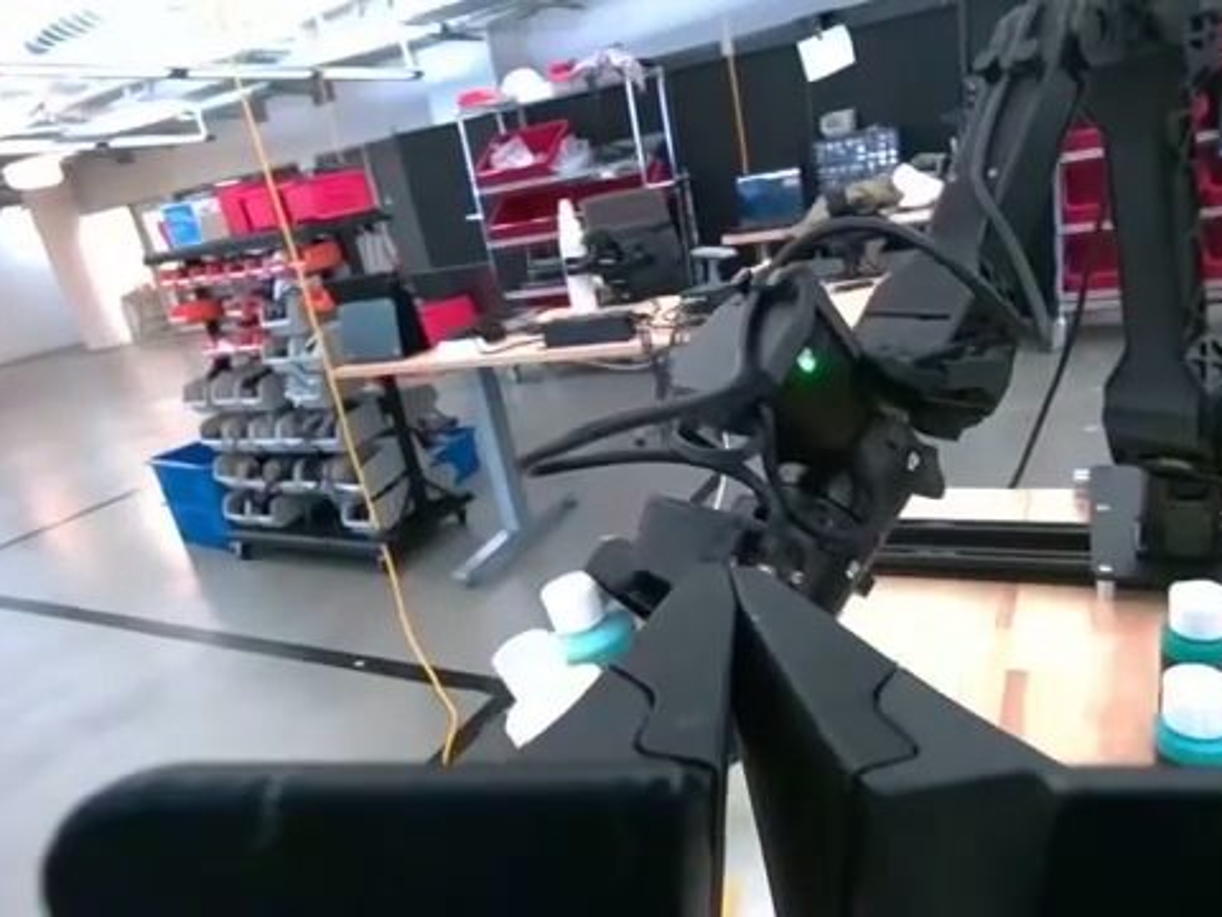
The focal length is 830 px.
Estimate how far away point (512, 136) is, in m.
5.069
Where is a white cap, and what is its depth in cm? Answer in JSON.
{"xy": [1195, 689], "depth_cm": 36.5}
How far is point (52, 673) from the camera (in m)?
2.692
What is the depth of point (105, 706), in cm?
242.2
